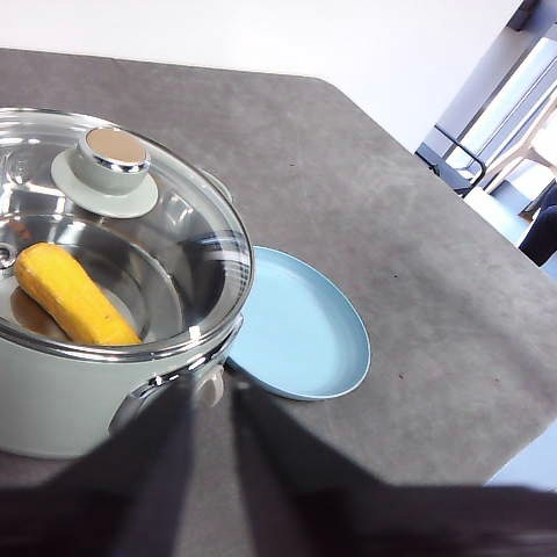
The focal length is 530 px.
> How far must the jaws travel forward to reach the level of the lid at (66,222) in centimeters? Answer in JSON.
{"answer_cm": 29.5}
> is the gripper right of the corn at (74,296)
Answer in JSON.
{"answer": true}
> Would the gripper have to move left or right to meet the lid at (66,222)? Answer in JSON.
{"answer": "left"}
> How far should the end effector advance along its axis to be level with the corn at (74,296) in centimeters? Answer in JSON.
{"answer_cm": 23.1}
